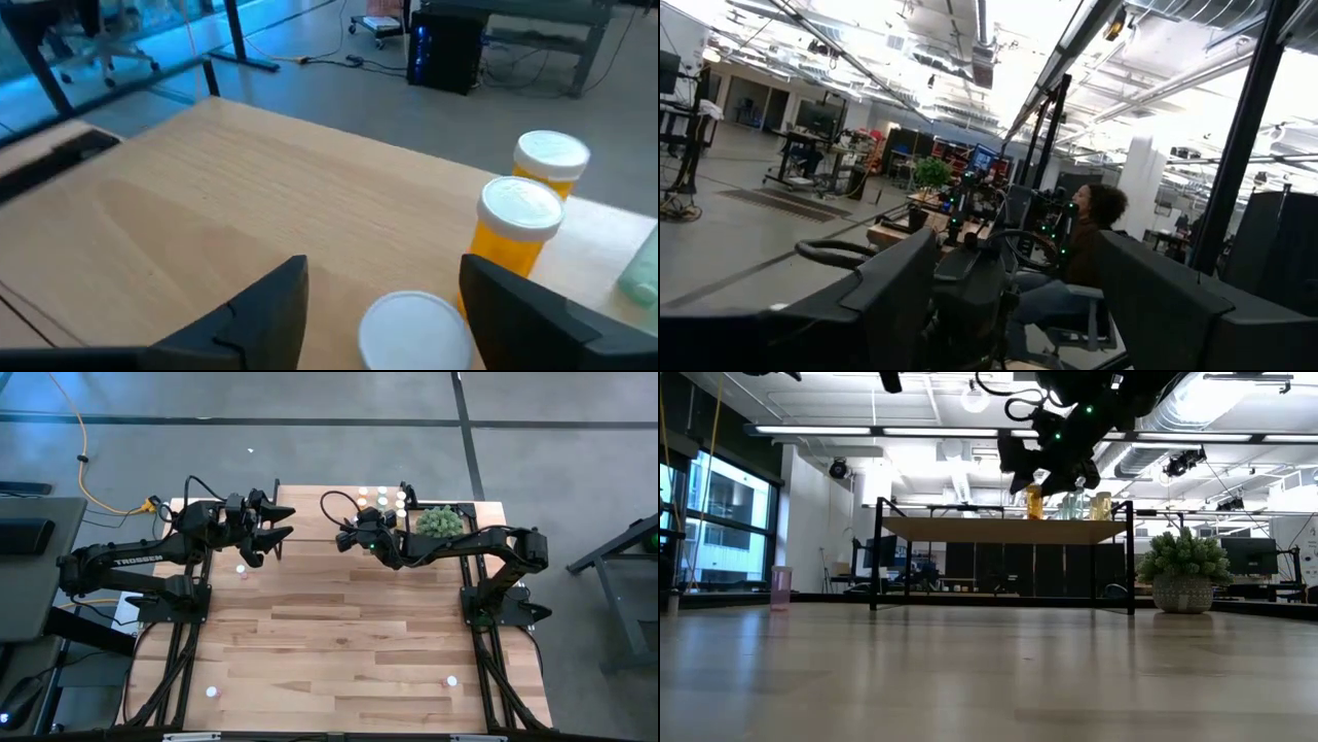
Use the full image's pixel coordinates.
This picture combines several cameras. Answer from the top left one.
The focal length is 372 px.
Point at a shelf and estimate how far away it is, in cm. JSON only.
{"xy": [211, 182], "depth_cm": 22.7}
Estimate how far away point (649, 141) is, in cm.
204.2
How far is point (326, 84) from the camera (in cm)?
263.8
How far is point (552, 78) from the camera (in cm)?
265.1
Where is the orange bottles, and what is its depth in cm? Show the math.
Pixel: (517, 229)
Edges: (477, 206), (550, 238)
Size in pixels = √((550 − 477)² + (238 − 206)²) = 80 px
Real size ≈ 2.5 cm
Distance from the camera = focal length × real size ÷ size in pixels = 372 × 2.5 ÷ 80 = 11.6 cm
